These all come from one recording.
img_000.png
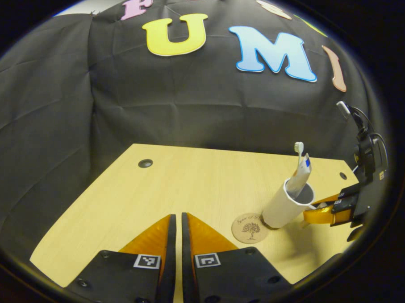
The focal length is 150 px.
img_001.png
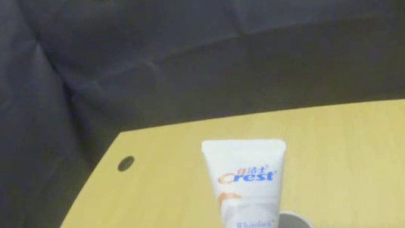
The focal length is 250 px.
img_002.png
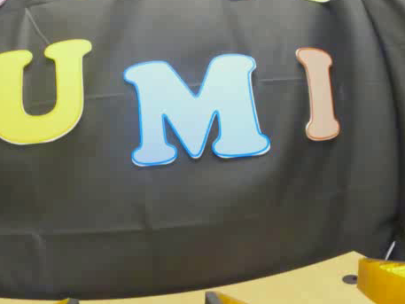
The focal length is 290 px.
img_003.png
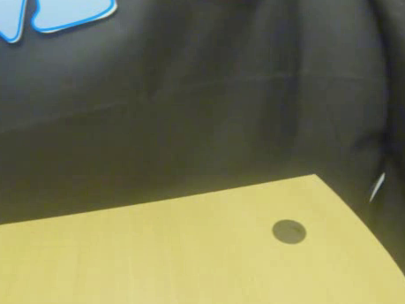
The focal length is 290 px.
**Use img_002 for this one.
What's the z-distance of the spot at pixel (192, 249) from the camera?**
The spot at pixel (192, 249) sits 77.9 centimetres from the camera.

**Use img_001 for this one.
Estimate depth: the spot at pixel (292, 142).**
The distance between the lens and the spot at pixel (292, 142) is 44.7 centimetres.

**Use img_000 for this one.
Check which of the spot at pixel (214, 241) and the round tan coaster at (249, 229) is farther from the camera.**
Checking the spot at pixel (214, 241) against the round tan coaster at (249, 229), the farther from the camera turns out to be the round tan coaster at (249, 229).

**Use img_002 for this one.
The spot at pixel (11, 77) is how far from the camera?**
The spot at pixel (11, 77) lies at roughly 68.1 centimetres from the camera.

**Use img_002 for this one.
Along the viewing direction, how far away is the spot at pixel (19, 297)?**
Along the camera's viewing axis, the spot at pixel (19, 297) is 64.2 centimetres out.

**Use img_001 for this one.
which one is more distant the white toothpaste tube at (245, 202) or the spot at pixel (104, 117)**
Between the white toothpaste tube at (245, 202) and the spot at pixel (104, 117), the object deeper in the scene is the spot at pixel (104, 117).

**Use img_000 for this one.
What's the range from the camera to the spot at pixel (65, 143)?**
The spot at pixel (65, 143) sits 52.0 centimetres from the camera.

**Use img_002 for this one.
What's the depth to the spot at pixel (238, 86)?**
The distance from the camera to the spot at pixel (238, 86) is 85.2 centimetres.

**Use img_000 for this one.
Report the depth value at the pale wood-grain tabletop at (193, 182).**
The pale wood-grain tabletop at (193, 182) sits 38.5 centimetres from the camera.

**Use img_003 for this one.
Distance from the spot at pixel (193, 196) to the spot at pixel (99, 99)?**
The real-world distance between the spot at pixel (99, 99) and the spot at pixel (193, 196) is approximately 27.2 centimetres.

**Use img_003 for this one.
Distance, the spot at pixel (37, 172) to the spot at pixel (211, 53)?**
A string stretched from the spot at pixel (37, 172) to the spot at pixel (211, 53) would measure 41.7 centimetres.

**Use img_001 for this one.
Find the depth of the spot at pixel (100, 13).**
Seen from the camera, the spot at pixel (100, 13) lies at a depth of 67.3 centimetres.

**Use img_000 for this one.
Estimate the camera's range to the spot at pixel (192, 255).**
The spot at pixel (192, 255) lies at roughly 6.8 centimetres from the camera.

